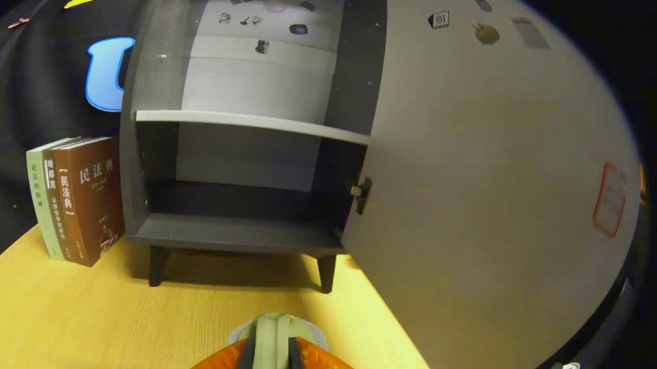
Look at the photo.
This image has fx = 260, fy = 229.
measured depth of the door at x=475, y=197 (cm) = 21.4
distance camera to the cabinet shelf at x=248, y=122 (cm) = 31.6
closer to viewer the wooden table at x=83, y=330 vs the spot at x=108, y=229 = wooden table at x=83, y=330
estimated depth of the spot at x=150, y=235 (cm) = 30.1
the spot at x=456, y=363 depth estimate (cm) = 15.9
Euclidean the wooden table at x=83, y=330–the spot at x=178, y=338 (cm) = 17.4
